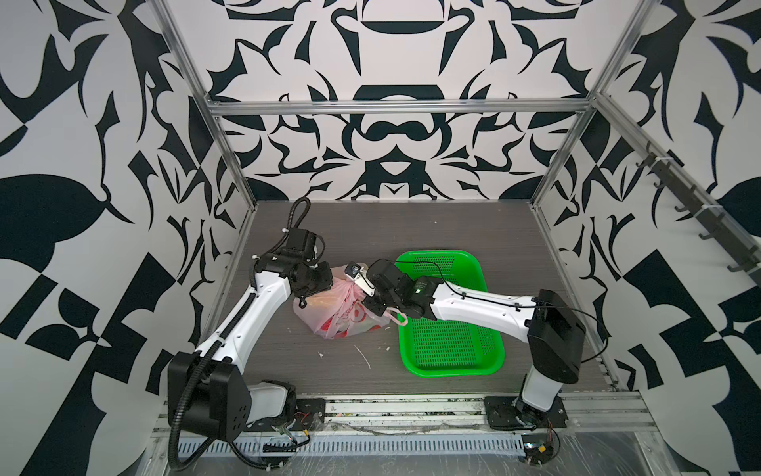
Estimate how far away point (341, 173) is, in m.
1.186
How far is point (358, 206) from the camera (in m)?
1.282
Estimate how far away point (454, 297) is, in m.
0.559
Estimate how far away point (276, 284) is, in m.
0.543
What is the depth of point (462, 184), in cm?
123.6
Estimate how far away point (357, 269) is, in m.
0.708
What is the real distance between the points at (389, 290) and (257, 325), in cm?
26.8
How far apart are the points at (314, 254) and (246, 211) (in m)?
0.703
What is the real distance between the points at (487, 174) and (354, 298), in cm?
76.1
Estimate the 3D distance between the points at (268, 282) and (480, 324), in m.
0.390
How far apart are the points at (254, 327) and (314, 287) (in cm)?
25.5
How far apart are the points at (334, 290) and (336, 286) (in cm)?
1.0
